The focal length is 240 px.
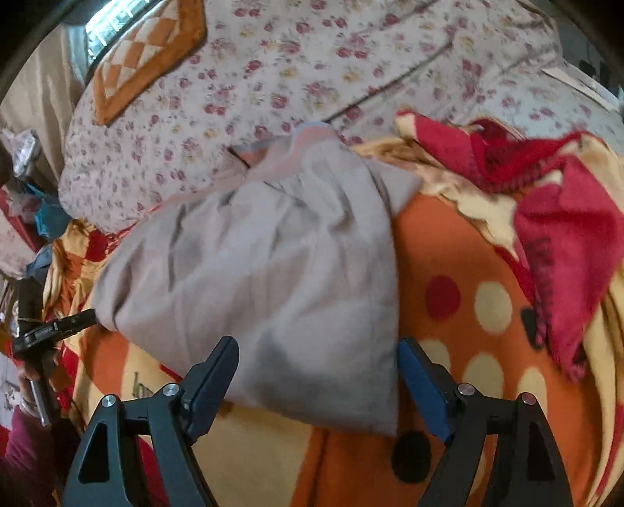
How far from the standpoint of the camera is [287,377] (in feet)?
0.406

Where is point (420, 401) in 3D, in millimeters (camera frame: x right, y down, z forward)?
(43, 50, 80)

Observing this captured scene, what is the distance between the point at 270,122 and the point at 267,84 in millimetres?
76

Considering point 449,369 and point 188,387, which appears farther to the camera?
point 449,369

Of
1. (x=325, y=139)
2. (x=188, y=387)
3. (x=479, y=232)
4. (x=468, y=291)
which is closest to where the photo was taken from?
(x=188, y=387)

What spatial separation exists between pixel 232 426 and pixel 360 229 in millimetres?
167

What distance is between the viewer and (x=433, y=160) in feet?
0.803

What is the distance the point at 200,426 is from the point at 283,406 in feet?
0.218

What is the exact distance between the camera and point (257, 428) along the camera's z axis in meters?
0.139

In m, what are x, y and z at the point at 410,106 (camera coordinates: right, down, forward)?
(0.145, -0.255, 0.274)

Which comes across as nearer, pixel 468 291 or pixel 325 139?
pixel 468 291

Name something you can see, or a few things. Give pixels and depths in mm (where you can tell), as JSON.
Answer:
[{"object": "grey garment", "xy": [265, 281], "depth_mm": 151}, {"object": "floral sheet", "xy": [312, 70], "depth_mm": 280}, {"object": "orange blanket", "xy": [441, 254], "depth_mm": 170}, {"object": "checkered orange cushion", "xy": [152, 51]}]

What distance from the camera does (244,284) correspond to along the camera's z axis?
0.500 feet

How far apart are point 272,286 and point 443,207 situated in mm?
173

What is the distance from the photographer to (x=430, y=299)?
15.2 cm

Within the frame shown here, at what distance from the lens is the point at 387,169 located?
0.222 meters

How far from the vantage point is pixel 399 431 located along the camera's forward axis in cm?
11.1

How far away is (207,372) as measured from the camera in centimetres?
7.8
